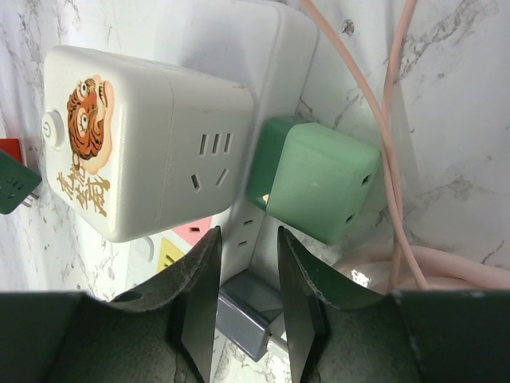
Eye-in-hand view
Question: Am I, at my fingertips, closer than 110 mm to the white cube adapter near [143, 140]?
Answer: yep

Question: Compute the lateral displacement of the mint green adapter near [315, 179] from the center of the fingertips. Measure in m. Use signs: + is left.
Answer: -0.025

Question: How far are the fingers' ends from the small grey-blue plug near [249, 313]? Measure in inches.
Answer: 1.5

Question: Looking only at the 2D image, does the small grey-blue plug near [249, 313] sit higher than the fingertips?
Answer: nope

